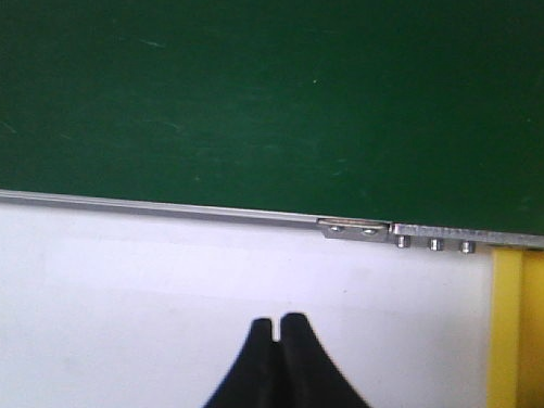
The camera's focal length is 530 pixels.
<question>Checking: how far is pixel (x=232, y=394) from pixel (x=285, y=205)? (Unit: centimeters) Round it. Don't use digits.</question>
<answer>seventeen centimetres</answer>
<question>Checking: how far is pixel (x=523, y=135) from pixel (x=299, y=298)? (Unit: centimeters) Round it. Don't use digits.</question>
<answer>fifteen centimetres</answer>
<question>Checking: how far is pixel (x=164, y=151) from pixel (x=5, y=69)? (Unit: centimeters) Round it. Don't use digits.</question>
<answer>ten centimetres</answer>
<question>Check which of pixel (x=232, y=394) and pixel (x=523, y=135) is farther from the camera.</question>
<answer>pixel (x=523, y=135)</answer>
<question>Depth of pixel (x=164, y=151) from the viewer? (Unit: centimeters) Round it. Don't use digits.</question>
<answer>twenty-six centimetres</answer>
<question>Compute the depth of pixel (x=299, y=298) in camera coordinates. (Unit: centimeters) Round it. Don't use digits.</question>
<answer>thirty-one centimetres</answer>
